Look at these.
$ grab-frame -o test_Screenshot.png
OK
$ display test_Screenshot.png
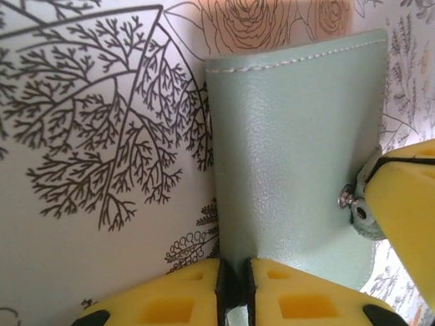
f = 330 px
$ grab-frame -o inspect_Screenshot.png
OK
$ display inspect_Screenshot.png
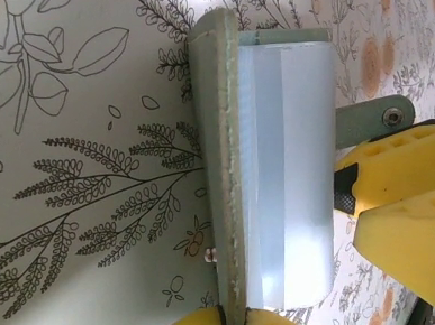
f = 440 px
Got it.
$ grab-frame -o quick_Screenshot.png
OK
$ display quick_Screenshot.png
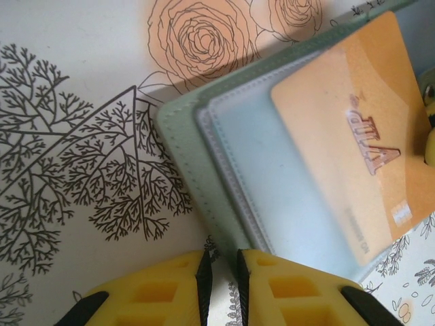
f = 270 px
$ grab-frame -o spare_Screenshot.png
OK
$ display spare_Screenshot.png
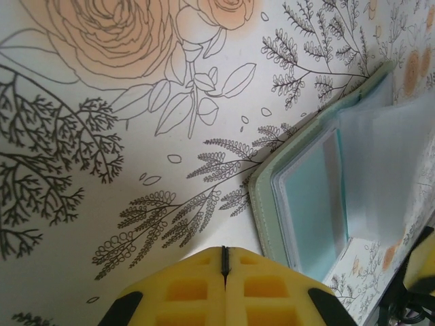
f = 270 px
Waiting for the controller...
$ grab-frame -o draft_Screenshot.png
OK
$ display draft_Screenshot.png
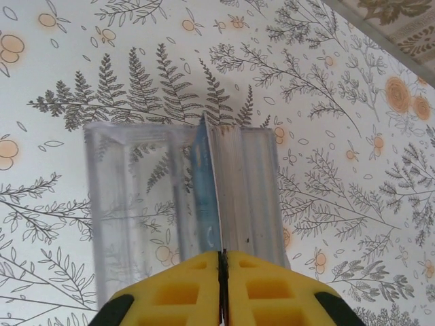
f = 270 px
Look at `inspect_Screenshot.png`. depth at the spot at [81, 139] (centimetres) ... 10.7
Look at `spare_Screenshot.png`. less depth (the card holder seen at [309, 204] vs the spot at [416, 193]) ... card holder seen at [309, 204]
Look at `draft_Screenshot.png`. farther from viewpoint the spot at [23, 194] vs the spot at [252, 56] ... spot at [252, 56]
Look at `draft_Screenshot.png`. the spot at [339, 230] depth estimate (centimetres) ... 22.8
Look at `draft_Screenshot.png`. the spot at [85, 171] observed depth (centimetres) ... 15.6
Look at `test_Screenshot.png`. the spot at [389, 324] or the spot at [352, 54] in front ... spot at [389, 324]
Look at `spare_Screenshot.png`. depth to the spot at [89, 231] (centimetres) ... 7.4
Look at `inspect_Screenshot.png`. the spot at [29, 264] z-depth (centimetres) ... 9.8
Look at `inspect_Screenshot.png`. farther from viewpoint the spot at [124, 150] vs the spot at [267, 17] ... spot at [267, 17]
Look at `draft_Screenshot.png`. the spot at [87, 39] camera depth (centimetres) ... 16.4
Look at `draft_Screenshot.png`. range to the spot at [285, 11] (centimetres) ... 23.2
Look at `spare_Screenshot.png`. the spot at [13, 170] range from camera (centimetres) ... 6.0
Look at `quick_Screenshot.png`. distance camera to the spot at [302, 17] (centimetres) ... 10.3
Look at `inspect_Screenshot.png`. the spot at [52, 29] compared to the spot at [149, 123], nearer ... spot at [52, 29]
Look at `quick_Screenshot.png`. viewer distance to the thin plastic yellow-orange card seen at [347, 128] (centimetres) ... 9.9
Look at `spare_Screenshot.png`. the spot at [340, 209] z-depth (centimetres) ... 16.0
